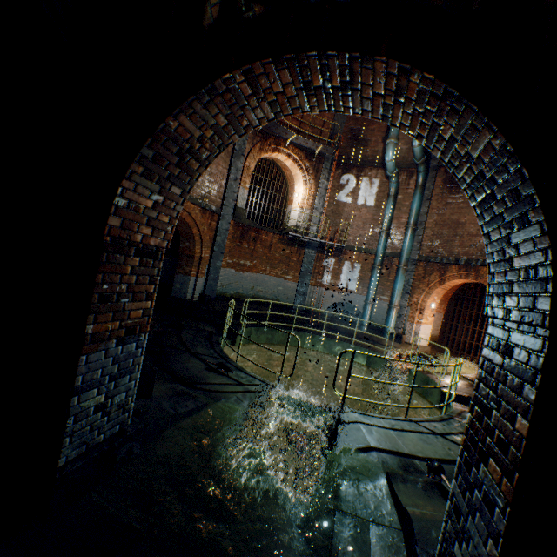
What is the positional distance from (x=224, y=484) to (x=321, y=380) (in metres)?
10.6

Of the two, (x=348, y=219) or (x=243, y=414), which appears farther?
(x=348, y=219)

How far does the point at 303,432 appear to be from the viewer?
17.2ft

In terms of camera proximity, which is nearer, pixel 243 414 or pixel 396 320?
pixel 243 414

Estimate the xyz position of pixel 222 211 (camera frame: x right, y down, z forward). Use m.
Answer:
(-2.73, -3.24, 13.56)

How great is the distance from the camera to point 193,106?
2.29 metres

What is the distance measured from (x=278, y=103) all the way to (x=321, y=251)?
1426 cm

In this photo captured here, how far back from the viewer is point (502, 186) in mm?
1808

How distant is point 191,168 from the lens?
2885mm

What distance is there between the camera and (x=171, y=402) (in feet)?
14.1

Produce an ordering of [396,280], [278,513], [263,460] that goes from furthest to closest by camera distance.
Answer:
[396,280] > [263,460] > [278,513]

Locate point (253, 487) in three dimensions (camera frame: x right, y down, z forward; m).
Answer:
(-0.31, 2.60, 3.46)

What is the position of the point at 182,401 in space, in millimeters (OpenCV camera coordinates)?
(-1542, 1974, 4465)

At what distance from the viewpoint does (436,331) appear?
52.5 feet

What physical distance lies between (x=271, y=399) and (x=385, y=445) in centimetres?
222

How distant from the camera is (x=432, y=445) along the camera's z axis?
5.05m

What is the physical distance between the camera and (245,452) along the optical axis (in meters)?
4.09

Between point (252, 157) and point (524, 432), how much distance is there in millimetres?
14961

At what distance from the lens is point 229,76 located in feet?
6.98

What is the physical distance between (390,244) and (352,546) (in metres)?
14.7

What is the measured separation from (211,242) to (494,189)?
1269 cm

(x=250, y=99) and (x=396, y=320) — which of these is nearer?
(x=250, y=99)

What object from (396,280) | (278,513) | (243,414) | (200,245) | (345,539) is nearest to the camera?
(345,539)
